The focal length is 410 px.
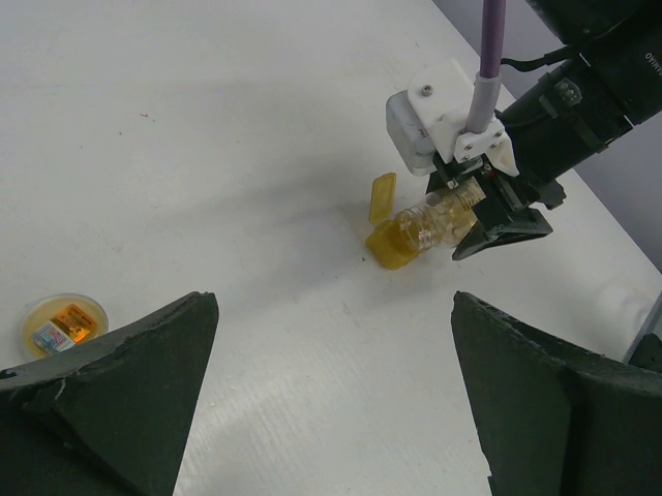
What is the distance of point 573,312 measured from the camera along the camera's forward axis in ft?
1.48

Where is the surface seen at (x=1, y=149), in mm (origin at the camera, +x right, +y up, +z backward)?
(-207, 65, -252)

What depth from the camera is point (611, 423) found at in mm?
62

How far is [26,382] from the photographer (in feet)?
0.21

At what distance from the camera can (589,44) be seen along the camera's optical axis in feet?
0.71

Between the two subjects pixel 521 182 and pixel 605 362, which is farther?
pixel 521 182

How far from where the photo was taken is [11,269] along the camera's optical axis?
22.2cm

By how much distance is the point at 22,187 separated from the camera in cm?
24.6

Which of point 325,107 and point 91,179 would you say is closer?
point 91,179

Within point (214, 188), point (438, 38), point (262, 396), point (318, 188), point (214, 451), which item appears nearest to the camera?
point (214, 451)

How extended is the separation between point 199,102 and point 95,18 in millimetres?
113

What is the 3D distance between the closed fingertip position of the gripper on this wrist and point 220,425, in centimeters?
13.2

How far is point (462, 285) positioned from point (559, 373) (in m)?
0.32

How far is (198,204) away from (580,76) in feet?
0.85

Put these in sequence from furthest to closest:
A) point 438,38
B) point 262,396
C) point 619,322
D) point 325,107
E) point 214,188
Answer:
1. point 438,38
2. point 619,322
3. point 325,107
4. point 214,188
5. point 262,396

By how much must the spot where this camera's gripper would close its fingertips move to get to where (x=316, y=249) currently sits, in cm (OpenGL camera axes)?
(-1.3, 2.0, -17.8)

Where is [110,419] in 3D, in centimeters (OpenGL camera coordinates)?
(-4.5, -3.4, -8.1)

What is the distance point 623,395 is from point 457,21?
2.765 feet

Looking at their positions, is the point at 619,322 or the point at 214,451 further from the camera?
the point at 619,322

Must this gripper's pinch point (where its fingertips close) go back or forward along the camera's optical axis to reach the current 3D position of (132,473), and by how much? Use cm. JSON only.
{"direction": "back", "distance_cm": 5.9}

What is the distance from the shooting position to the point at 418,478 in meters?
0.27

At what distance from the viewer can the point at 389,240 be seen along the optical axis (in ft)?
1.12

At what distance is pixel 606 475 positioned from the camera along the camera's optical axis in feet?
0.21

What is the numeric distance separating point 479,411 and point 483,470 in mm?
221

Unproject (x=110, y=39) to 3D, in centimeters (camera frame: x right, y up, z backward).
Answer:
(-18.6, 17.9, -33.8)

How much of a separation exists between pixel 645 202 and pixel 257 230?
0.64 metres

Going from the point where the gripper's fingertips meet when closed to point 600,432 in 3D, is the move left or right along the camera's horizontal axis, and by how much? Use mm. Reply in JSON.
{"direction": "right", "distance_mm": 43}
